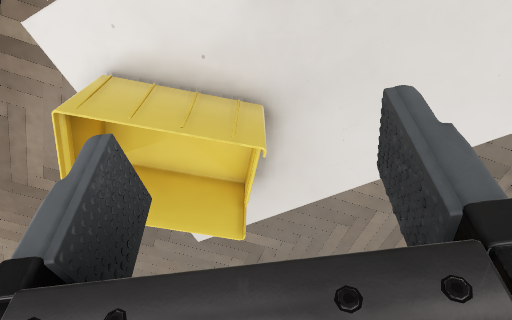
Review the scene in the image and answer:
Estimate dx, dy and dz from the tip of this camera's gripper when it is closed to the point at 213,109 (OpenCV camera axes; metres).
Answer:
(-0.053, -0.062, 0.311)

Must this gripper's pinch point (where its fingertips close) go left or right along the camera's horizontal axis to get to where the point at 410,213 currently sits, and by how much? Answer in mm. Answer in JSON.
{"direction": "right", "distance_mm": 47}

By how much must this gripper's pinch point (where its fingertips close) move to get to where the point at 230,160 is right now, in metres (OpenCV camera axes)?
(-0.038, 0.004, 0.407)

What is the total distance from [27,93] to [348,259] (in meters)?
1.737

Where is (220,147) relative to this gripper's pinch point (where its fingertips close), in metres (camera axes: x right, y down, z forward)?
(-0.053, -0.016, 0.394)

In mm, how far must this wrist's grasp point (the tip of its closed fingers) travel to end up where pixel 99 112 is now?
304

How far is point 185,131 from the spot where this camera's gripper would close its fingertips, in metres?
0.262

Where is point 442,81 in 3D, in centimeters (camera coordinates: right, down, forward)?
(25.3, -10.6, 46.5)

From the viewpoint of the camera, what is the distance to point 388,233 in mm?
1859

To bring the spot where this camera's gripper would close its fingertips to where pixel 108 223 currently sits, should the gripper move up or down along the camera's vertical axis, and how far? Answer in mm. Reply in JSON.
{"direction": "down", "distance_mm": 25}

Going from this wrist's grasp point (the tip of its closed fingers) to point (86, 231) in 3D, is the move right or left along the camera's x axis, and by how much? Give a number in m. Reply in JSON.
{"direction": "left", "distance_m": 0.048}

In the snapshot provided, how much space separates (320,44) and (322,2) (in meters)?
0.050

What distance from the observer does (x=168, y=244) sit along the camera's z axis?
6.370ft

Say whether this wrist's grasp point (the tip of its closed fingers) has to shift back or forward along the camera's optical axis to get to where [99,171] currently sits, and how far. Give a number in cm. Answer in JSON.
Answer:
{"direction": "back", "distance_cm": 1.9}

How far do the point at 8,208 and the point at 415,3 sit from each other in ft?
6.907

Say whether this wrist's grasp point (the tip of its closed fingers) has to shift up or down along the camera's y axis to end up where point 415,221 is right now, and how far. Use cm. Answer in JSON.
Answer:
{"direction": "down", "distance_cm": 2.1}

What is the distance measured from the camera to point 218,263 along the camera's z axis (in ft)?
6.629

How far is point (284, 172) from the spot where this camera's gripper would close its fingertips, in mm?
425

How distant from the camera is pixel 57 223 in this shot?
0.311 feet

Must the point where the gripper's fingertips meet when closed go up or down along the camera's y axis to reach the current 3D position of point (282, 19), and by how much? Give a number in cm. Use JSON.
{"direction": "up", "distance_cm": 17.1}
